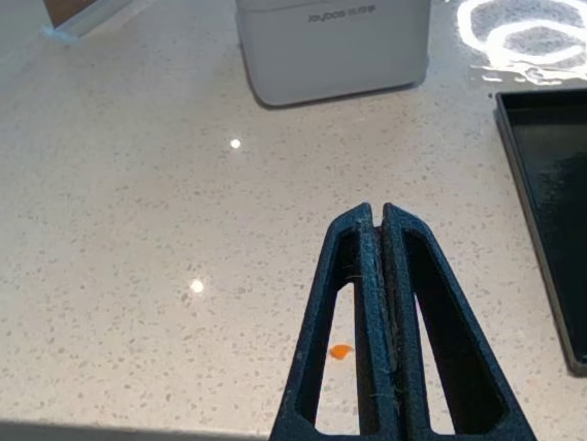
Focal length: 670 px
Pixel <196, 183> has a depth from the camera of 49 cm.
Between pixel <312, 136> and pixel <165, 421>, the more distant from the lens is pixel <312, 136>.
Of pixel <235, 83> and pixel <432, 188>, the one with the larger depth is pixel <235, 83>.
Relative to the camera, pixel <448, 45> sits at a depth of 60 cm.
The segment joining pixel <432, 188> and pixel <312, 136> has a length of 11 cm.
